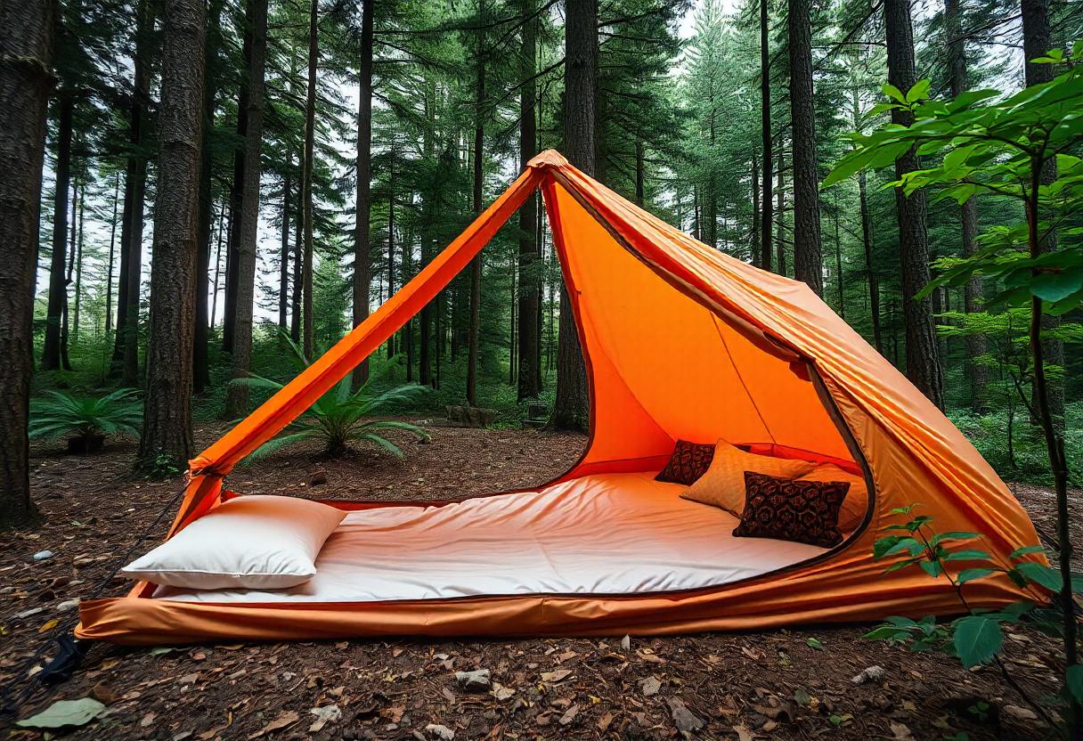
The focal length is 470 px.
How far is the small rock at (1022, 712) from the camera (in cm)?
123.6
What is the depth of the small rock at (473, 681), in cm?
140.1
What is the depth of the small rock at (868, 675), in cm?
141.1
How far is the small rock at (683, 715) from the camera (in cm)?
125.9
